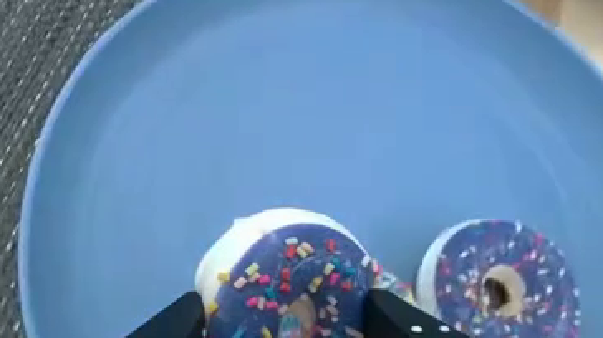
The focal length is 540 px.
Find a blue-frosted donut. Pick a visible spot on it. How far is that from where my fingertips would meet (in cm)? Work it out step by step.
Where the fingertips would meet: at (290, 318), depth: about 11.0 cm
Blue-frosted donut: at (496, 284), depth: about 15.0 cm
Forward = object depth - fingertip depth = 15.0 - 11.0 = 4.0 cm
Right of the fingertips: about 6.1 cm
Down from the fingertips: about -0.2 cm
Distance = sqrt(forward^2 + right^2 + down^2) = sqrt(4.0^2 + 6.1^2 + (-0.2)^2) = 7.3 cm
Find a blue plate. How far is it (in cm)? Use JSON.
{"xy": [327, 80], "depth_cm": 18.0}
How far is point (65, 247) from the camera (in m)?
0.136
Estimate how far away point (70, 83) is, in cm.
14.3
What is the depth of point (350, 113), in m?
0.179
